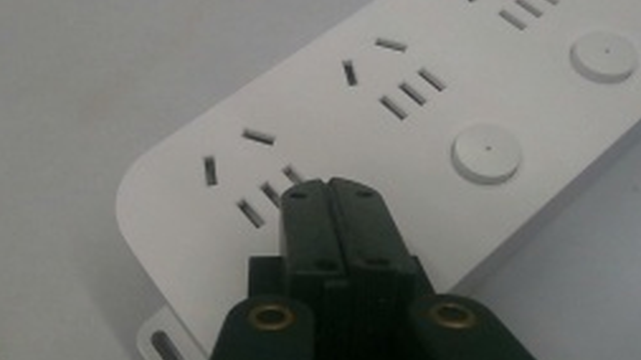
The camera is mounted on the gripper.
1. If a curtain were drawn across the photo starting from the right edge, would the power strip be hidden before the centre is?
yes
2. The power strip lands on which side, left or right, if the image is flipped side-to-side?
left
